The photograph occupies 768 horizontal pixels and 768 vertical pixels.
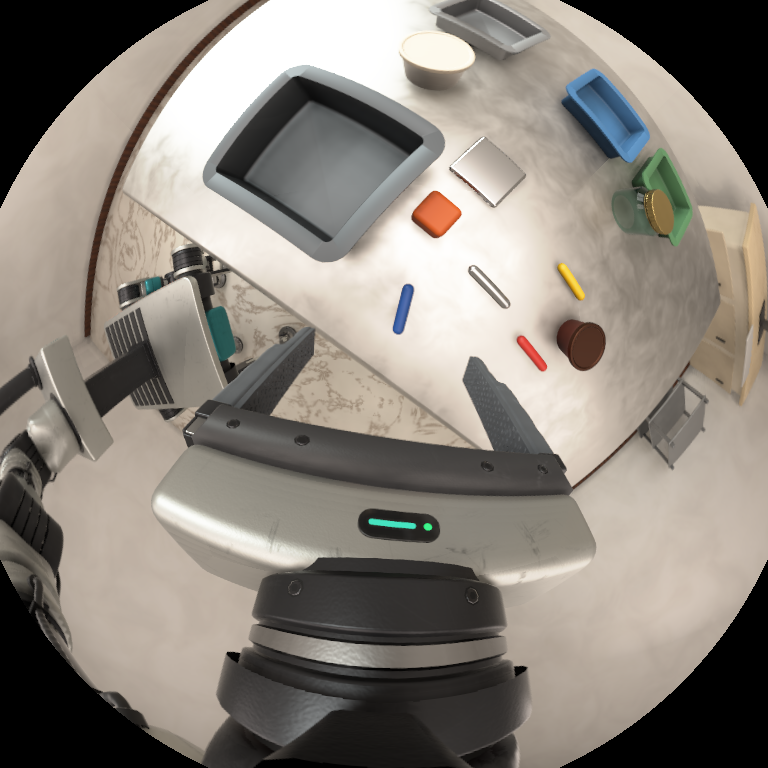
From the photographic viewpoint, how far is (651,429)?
0.98m

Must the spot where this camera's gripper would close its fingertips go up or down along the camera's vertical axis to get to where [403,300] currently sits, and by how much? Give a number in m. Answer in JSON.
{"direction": "up", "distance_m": 0.094}

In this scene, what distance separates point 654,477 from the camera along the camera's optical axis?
1.02m

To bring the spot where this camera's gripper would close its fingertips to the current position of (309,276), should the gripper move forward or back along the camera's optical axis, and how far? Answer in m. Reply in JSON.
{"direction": "forward", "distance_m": 0.144}

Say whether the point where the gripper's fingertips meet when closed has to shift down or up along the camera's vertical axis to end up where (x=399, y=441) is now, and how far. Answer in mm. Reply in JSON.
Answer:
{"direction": "down", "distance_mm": 43}

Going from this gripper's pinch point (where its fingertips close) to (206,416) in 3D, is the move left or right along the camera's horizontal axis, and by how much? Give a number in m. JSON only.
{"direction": "left", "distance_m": 0.077}

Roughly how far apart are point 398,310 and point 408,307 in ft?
0.05

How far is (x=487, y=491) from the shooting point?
0.213 feet

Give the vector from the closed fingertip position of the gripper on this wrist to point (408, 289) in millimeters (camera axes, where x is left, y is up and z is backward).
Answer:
(-28, 108, -133)

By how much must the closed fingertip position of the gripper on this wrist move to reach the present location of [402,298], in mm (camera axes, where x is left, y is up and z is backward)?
(-20, 97, -141)

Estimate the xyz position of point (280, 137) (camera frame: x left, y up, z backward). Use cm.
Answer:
(15.8, 37.7, -23.4)

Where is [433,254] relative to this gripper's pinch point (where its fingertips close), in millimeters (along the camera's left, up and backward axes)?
(-65, 162, -122)

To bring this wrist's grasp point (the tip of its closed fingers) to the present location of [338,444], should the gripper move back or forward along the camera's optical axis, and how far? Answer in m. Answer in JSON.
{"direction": "back", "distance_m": 0.133}

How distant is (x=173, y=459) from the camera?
141.3cm

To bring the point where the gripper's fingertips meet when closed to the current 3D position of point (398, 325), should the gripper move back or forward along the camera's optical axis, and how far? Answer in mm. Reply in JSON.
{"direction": "forward", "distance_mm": 159}

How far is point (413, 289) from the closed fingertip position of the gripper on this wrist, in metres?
0.18

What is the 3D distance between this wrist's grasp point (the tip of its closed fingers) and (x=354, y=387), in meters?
1.14

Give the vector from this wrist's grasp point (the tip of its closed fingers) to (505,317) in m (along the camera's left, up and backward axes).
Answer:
(-0.188, 0.082, -0.159)

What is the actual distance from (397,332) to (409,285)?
72mm

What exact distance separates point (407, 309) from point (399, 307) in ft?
0.04
